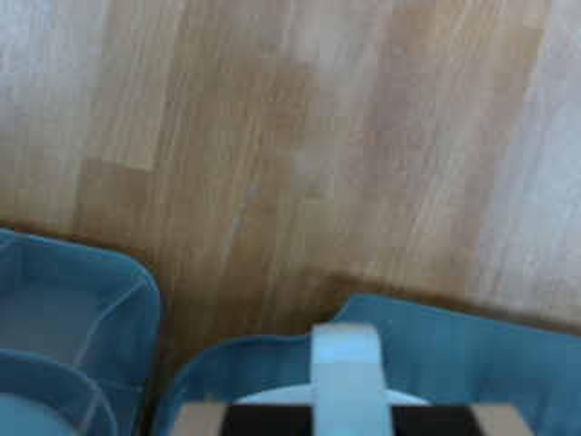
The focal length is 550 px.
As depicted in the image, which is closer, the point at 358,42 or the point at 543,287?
the point at 358,42

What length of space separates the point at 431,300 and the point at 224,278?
0.096m

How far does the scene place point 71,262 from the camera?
22.2cm

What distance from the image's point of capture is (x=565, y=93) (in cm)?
24.2

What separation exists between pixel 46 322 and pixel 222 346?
0.064 m

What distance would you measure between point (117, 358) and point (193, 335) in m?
0.034

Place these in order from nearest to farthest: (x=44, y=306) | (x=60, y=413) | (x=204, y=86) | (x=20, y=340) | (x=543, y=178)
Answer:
1. (x=60, y=413)
2. (x=20, y=340)
3. (x=44, y=306)
4. (x=204, y=86)
5. (x=543, y=178)

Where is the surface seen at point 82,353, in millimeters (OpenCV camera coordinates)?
(-71, 44, 182)

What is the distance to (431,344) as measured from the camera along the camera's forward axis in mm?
240

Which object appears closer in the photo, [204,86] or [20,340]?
[20,340]

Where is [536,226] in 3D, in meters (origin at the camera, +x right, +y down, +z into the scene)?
(0.108, 0.004, 0.255)

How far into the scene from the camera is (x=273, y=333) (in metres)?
0.253

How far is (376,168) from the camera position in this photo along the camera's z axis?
241 millimetres

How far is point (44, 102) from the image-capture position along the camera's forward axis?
0.722 feet

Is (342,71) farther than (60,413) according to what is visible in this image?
Yes

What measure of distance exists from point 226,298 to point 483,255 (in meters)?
0.119

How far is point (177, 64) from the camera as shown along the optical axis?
222 mm

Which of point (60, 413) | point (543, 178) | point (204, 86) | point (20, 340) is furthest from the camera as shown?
point (543, 178)

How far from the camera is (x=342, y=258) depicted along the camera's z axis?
0.814 feet

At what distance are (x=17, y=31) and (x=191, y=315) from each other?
0.133 meters

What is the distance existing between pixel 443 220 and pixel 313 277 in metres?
0.064

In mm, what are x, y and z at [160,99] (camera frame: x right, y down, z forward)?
(-56, -48, 225)

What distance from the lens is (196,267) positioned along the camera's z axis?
0.242m
